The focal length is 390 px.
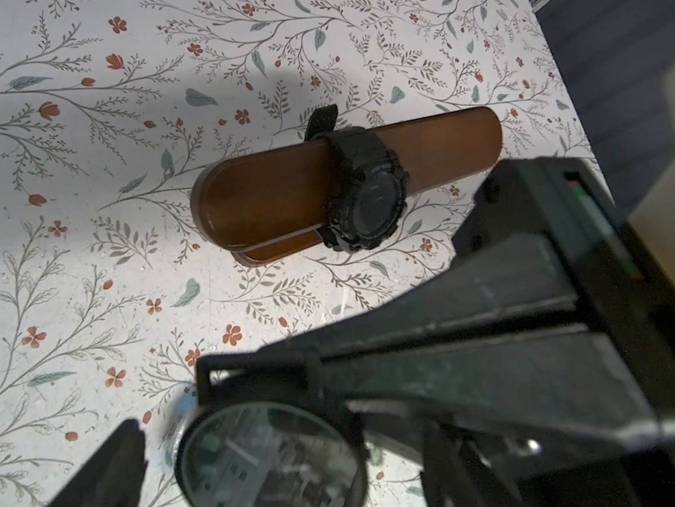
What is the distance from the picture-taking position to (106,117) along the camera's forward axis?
0.993ft

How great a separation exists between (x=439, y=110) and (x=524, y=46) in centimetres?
27.2

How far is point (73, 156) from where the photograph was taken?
283 mm

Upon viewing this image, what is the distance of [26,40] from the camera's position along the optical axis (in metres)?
0.280

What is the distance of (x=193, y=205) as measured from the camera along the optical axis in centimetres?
18.6

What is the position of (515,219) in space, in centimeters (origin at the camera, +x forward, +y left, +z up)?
(11.9, -4.9, 1.0)

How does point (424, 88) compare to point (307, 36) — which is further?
point (424, 88)

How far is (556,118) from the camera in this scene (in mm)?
668

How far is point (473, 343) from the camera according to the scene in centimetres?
9.5

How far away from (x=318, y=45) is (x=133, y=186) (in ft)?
0.899

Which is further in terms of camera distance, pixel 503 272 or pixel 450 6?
pixel 450 6

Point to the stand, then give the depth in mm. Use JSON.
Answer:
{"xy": [261, 197], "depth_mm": 193}

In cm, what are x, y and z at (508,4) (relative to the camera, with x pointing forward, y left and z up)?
(69.2, -28.7, 40.3)

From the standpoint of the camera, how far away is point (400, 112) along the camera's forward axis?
1.612 ft

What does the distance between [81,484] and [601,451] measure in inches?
3.99

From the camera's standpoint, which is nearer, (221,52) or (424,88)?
(221,52)

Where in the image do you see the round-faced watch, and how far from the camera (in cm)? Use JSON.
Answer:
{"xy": [270, 472], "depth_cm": 8.5}

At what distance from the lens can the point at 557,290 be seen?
0.331 feet

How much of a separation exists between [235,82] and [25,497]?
35.4cm
